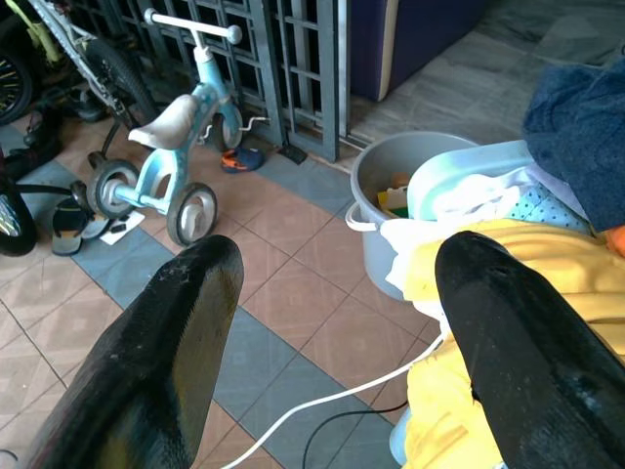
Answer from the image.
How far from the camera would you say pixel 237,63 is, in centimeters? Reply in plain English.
The distance between the lens and pixel 237,63 is 132.8 cm.
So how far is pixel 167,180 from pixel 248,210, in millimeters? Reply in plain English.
The vector from pixel 167,180 to pixel 248,210 has a length of 260 mm.
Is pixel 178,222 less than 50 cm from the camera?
no
